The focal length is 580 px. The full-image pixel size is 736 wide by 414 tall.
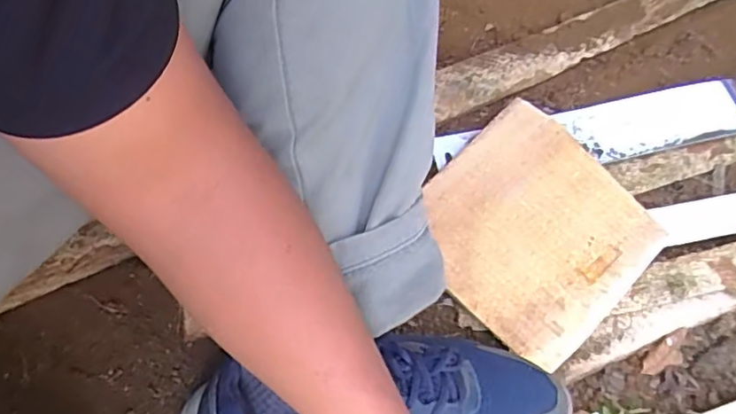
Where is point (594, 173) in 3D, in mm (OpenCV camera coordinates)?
(212, -32, 558)

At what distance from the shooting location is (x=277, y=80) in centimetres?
31.9

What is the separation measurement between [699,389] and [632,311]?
0.268 ft

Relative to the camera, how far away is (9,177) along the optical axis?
1.044 feet

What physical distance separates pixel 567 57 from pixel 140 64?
0.503 metres

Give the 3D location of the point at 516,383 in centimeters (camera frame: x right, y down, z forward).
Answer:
(11.3, 13.4, 45.8)

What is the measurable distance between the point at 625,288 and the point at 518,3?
316 millimetres

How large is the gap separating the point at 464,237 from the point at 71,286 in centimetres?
34.6

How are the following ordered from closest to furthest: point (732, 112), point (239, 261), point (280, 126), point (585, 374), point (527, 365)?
point (239, 261) → point (280, 126) → point (527, 365) → point (585, 374) → point (732, 112)

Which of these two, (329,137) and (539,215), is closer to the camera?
(329,137)

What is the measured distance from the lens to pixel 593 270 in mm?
533

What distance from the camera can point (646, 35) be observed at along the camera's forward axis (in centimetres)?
63.2

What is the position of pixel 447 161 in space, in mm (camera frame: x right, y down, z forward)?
(75, -43, 559)

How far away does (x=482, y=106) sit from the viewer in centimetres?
59.4

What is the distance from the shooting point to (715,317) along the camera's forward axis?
1.790ft

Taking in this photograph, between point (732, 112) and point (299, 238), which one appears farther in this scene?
point (732, 112)

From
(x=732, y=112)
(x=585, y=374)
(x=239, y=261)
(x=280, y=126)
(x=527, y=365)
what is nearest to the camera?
(x=239, y=261)

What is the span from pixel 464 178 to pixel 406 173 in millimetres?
178

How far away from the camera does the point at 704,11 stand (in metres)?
0.647

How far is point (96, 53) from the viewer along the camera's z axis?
21.0 centimetres

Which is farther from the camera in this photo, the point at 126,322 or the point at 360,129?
the point at 126,322

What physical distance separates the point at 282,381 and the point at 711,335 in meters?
0.407

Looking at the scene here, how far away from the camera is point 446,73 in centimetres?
59.9
